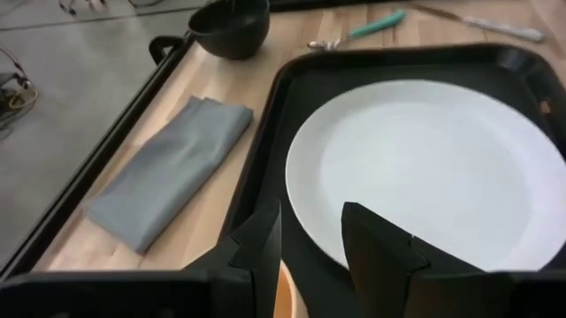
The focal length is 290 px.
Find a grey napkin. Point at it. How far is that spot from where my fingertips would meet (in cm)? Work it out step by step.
Where the fingertips would meet: pixel (312, 211), depth ≈ 11.0 cm
Grey napkin: pixel (136, 206), depth ≈ 34.2 cm
Forward = object depth − fingertip depth = 34.2 − 11.0 = 23.2 cm
Right of the fingertips ≈ -18.9 cm
Down from the fingertips ≈ 3.5 cm
Straight-line distance = √(forward² + right² + down²) = √(23.2² + (-18.9)² + 3.5²) = 30.1 cm
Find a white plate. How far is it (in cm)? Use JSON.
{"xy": [413, 148], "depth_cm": 32.9}
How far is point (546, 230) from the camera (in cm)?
24.1
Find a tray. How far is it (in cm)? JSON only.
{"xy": [500, 70], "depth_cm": 38.6}
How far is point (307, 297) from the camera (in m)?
0.255
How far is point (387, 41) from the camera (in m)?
0.483
